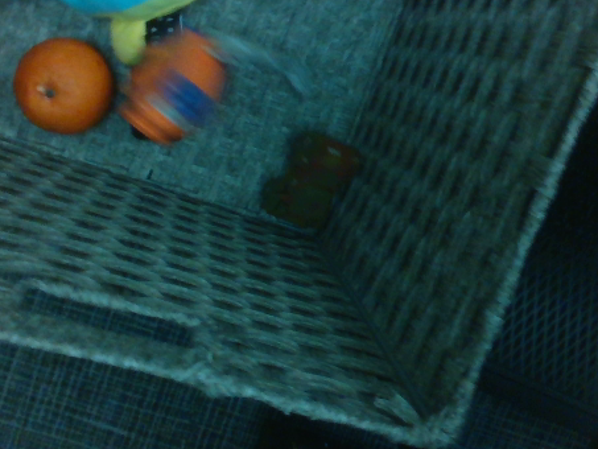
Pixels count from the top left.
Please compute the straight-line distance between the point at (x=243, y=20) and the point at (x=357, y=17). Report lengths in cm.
7.0

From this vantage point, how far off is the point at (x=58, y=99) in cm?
45.0

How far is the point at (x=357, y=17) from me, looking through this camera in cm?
49.0

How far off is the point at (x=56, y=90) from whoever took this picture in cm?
44.9

